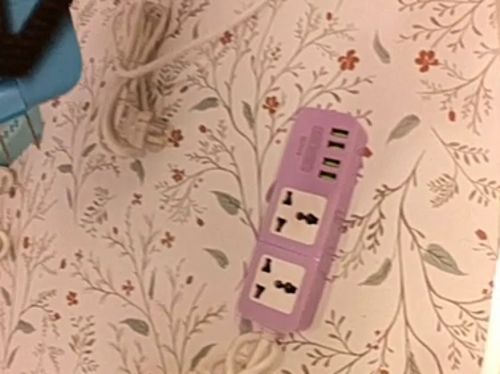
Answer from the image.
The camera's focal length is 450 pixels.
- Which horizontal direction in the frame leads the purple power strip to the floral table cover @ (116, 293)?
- Left
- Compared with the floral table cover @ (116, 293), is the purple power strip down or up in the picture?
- Up
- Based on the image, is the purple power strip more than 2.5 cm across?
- Yes
